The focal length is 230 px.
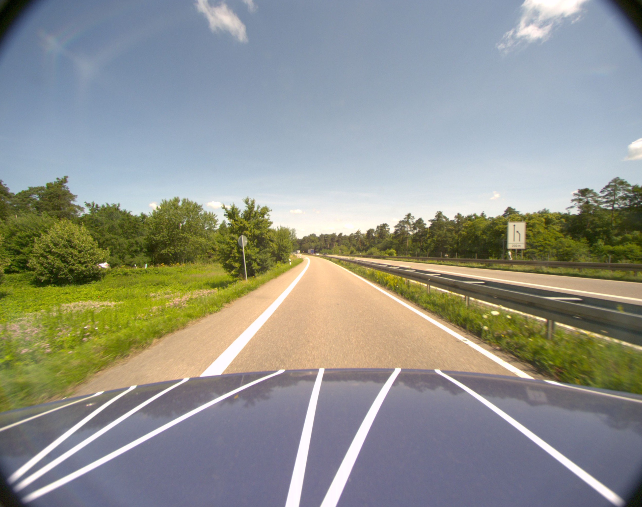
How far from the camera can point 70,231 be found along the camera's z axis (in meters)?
23.7

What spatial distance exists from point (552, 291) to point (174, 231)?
54.2m

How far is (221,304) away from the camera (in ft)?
23.7

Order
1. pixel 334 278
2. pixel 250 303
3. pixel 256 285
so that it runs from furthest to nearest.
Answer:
pixel 334 278 → pixel 256 285 → pixel 250 303

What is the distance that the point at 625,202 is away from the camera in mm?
61242

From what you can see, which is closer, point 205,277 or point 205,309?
point 205,309

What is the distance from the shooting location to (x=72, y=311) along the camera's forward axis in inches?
473

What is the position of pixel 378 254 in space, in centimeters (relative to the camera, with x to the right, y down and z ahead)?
(1248, -23, 5021)

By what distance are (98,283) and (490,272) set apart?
37.1 meters

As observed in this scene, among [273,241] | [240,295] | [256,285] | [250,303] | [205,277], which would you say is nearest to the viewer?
[250,303]

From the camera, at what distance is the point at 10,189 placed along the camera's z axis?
64964 millimetres

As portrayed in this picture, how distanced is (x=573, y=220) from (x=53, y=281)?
116403mm

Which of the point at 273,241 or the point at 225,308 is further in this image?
the point at 273,241

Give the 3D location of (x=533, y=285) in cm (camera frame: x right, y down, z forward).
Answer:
(931, 127, 992)

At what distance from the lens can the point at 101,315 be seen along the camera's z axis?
1115 centimetres

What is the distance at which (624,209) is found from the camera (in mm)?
59153

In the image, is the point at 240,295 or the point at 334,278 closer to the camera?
the point at 240,295

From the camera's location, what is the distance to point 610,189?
206 feet

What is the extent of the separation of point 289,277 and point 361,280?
560 centimetres

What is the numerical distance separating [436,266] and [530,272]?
914 cm

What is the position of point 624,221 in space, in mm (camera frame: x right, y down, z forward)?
(80761, -9097, 60224)

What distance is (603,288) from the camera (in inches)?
342

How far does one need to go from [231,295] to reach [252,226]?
1018 cm
